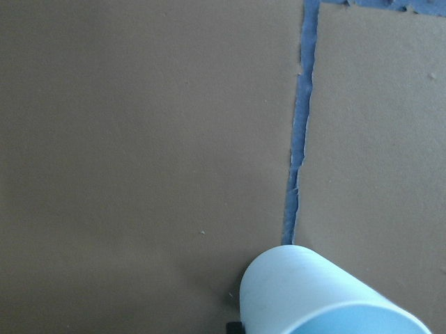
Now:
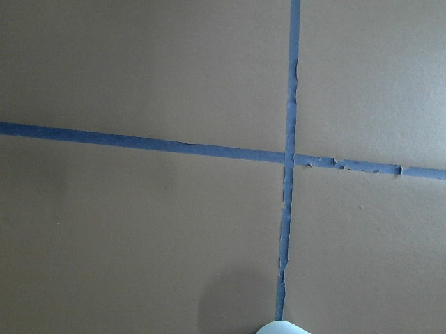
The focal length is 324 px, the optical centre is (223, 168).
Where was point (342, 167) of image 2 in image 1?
[403, 8]
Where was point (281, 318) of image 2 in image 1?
[291, 240]
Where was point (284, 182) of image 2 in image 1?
[302, 32]
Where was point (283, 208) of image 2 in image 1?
[299, 74]
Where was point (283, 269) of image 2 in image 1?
[297, 169]
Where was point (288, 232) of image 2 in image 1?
[307, 112]
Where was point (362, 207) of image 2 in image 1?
[434, 77]
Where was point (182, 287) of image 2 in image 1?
[141, 187]
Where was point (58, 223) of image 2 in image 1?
out of view
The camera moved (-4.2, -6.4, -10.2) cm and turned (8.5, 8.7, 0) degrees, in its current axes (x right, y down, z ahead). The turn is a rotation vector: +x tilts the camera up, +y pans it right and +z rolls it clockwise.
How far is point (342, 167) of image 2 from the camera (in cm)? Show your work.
Match in image 1: (403, 8)
Lens distortion: small
Without the rotation = (403, 8) rotated by (-8.5, -8.7, 0) degrees = (335, 72)
Parallax in y = 72 − 167 = -95 px
Pixels from centre = 72 − 168 = -96 px
Depth = (focal length × move down − pixels from centre × move ahead) / parallax = (324 × (-6.4) − (-96) × (-10.2)) / (-95) = (-2073.6 − 979.2) / (-95) = -3052.8 / (-95) = 32.1 cm
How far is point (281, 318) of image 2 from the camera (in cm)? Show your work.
Match in image 1: (291, 240)
Lens distortion: small
Without the rotation = (291, 240) rotated by (-8.5, -8.7, 0) degrees = (243, 291)
Parallax in x = 243 − 281 = -38 px
Pixels from centre = 243 − 223 = 20 px
Depth = (focal length × move right − pixels from centre × move ahead) / parallax = (324 × (-4.2) − 20 × (-10.2)) / (-38) = (-1360.8 − (-204)) / (-38) = -1156.8 / (-38) = 30.4 cm
